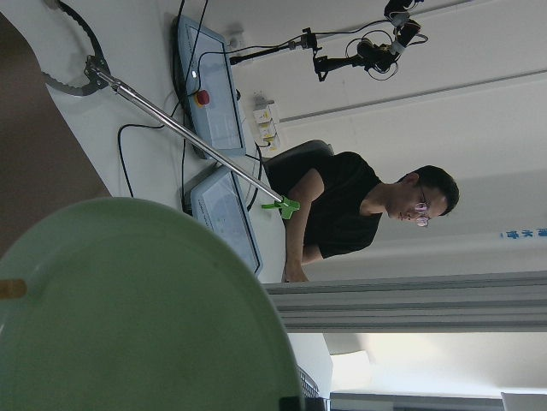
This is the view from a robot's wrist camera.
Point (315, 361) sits 1.5 m from the camera.
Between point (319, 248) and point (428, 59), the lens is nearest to point (319, 248).
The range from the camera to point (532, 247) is 2.3 m.
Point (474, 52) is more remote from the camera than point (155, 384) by 1.8 m.
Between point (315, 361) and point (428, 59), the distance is 1.6 m.
